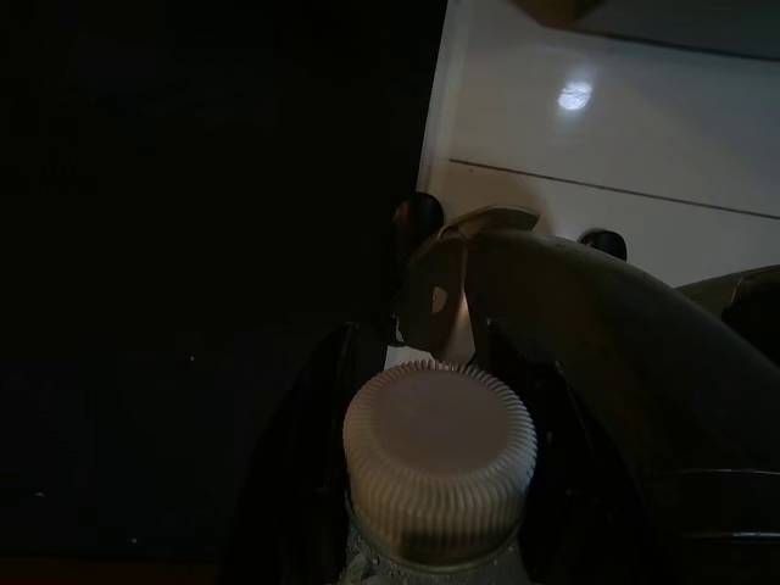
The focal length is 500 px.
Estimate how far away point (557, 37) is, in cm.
57.1
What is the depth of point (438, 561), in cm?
6.7
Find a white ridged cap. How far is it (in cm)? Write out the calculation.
Pixel: (440, 439)
Edges: (347, 462), (534, 462)
Span in pixels = 534 - 347 = 187 px
Physical span ≈ 2.7 cm
Depth = focal length * physical span / span in pixels = 500 * 2.7 / 187 = 7.2 cm
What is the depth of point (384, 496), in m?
0.067
